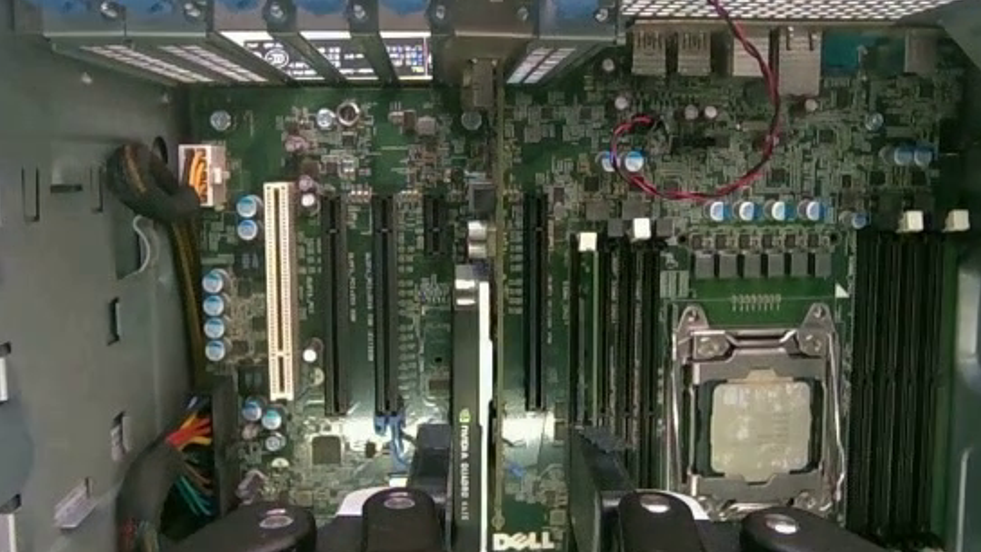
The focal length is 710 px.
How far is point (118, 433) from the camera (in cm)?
23.1
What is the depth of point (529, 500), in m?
0.302
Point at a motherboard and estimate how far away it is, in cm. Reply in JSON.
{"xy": [430, 257], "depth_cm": 29.1}
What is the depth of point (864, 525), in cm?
30.9
